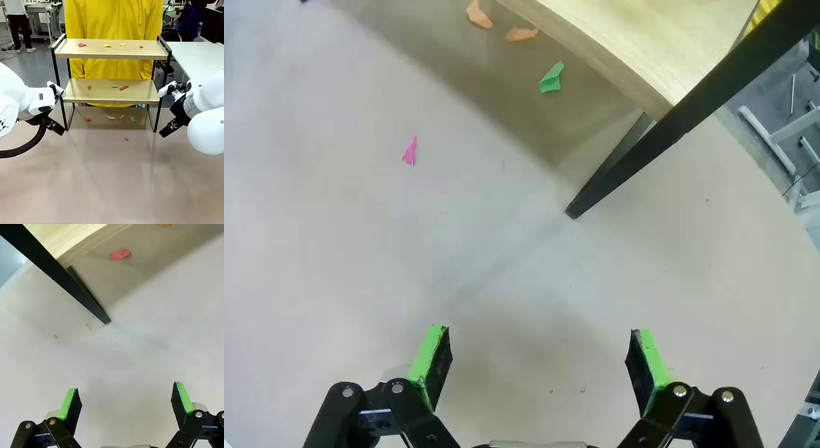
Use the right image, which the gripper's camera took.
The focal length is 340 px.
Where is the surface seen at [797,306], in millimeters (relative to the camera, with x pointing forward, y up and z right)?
(232, -67, 262)

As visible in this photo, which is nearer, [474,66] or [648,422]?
[648,422]

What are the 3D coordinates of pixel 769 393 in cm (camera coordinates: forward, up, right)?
(22.1, -14.4, 23.0)

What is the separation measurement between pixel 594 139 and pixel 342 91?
9.32 inches

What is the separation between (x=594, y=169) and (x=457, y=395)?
20.0 centimetres

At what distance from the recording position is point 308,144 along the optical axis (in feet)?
0.882

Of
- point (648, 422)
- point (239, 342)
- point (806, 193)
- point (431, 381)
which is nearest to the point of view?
point (648, 422)

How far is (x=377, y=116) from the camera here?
271 mm

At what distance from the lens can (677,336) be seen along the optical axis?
234 mm

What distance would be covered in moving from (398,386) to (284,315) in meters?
0.222

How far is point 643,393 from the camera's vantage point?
106 millimetres

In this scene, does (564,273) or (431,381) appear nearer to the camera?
(431,381)

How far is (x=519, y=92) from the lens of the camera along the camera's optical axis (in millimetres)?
272

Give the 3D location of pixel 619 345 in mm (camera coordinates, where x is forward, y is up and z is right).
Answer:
(235, -82, 78)

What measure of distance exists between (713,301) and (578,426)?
0.473 feet

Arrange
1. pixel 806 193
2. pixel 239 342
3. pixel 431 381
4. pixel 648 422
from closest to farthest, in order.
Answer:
pixel 648 422, pixel 431 381, pixel 239 342, pixel 806 193

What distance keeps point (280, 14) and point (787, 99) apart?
6.375 feet

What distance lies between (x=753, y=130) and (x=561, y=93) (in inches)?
55.25

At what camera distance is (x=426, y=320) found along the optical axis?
0.241m

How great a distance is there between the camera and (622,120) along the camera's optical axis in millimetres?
265

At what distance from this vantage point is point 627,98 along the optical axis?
269 millimetres

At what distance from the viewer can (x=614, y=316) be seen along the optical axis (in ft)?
0.782
